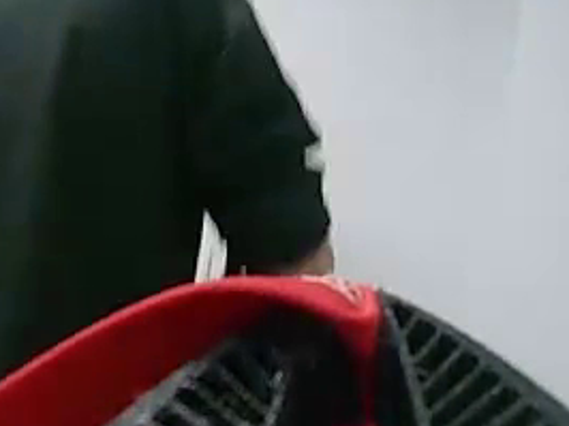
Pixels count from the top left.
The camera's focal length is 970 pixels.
<question>Which has more distance from the camera: point column 533, row 189 or point column 354, row 5?</question>
<answer>Of point column 354, row 5 and point column 533, row 189, the more distant from the viewpoint is point column 354, row 5.</answer>
<question>Report the depth value at point column 441, row 93. No need to be exact.</question>
<answer>Looking through the camera, point column 441, row 93 is about 1.4 meters away.</answer>
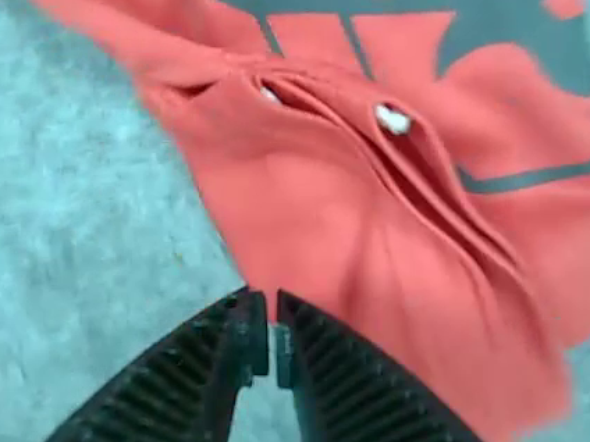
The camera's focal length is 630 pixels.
<question>Which has more distance from the camera: point column 203, row 406 or point column 35, row 92?</question>
<answer>Of point column 35, row 92 and point column 203, row 406, the more distant from the viewpoint is point column 35, row 92.</answer>
<question>Report the depth value at point column 234, row 209. No need to be exact.</question>
<answer>Looking through the camera, point column 234, row 209 is about 0.2 meters away.</answer>
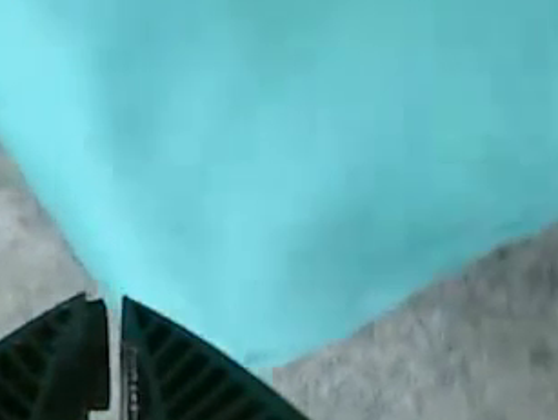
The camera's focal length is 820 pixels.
<question>Which has more distance from the camera: point column 51, row 119 or point column 531, row 311?</question>
<answer>Of point column 531, row 311 and point column 51, row 119, the more distant from the viewpoint is point column 531, row 311.</answer>
<question>Report the depth value at point column 451, row 357. No need to be exact.</question>
<answer>Looking through the camera, point column 451, row 357 is about 0.2 meters away.</answer>
